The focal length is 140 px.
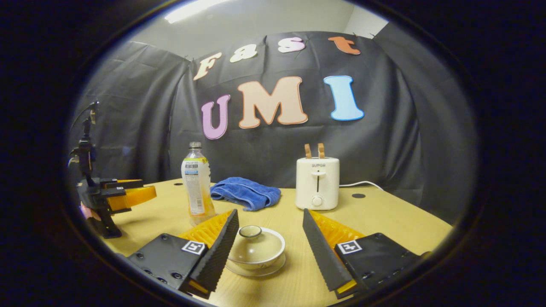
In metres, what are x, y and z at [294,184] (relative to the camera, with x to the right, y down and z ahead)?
(0.108, 0.169, 0.697)

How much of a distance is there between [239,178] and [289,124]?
0.399 m

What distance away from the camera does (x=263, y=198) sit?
0.433 metres

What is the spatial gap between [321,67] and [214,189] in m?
0.920

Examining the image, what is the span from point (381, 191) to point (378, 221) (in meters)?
0.326

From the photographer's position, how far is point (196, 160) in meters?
0.238

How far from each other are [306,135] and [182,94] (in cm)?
109.6

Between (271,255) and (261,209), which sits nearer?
(271,255)

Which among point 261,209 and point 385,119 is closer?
point 261,209

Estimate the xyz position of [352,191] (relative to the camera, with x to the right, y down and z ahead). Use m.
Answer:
(0.360, 0.183, 0.534)

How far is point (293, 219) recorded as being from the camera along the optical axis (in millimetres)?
338

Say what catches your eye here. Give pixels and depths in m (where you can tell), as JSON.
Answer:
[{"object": "water bottle", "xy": [197, 187]}, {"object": "toaster", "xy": [318, 183], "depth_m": 0.374}]

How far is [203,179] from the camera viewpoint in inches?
9.82

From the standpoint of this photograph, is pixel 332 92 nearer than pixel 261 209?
No

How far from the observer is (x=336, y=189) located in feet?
1.212

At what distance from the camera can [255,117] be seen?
2.369 feet

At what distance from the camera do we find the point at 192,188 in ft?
0.775

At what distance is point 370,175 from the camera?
0.535m
